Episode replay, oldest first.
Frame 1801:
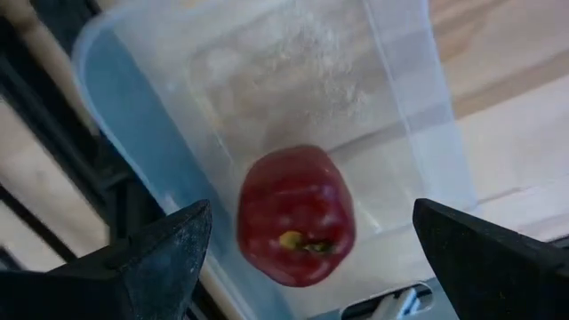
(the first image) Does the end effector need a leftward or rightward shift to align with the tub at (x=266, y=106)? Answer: left
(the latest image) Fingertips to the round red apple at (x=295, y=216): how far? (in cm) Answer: 2.7
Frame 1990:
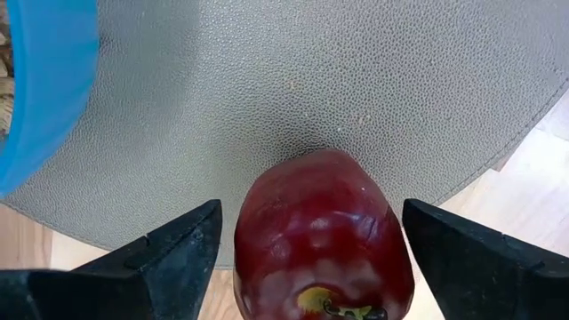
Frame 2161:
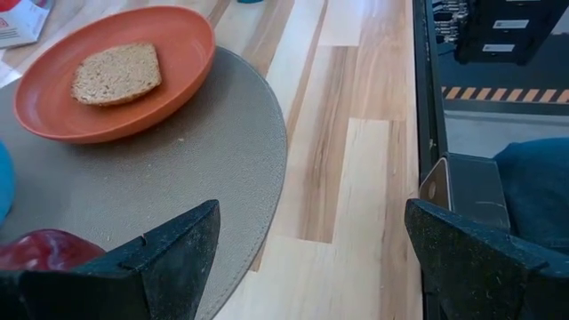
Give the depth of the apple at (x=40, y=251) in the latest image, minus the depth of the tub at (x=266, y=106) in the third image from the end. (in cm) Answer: -6.7
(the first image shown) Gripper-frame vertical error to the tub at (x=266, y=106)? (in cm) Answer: up 2.4
